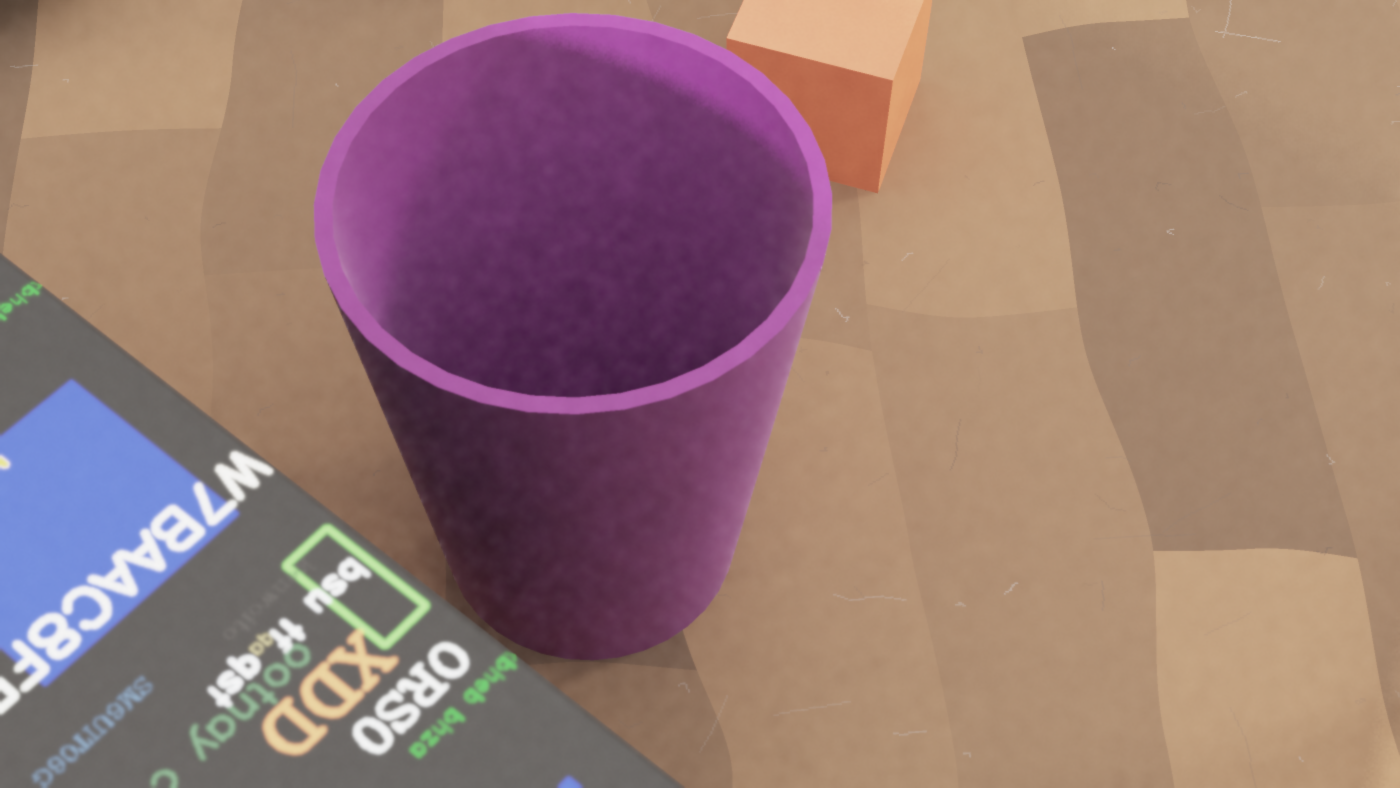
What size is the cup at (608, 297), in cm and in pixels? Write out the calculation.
Physical size ≈ 11.5 cm
Opposite edges: (491, 25), (726, 572)
Size in the image = √((726 - 491)² + (572 - 25)²) = 595 px
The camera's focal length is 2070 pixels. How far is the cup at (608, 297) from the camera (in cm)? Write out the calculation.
Distance from the camera = focal length × physical size / size in the image = 2070 × 11.5 / 595 = 40.0 cm
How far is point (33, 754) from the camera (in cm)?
20.2
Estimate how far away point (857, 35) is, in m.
0.453
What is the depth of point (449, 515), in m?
0.367
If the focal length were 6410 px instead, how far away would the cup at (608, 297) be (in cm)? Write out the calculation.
Distance from the camera = focal length × physical size / size in the image = 6410 × 11.5 / 595 = 123.9 cm
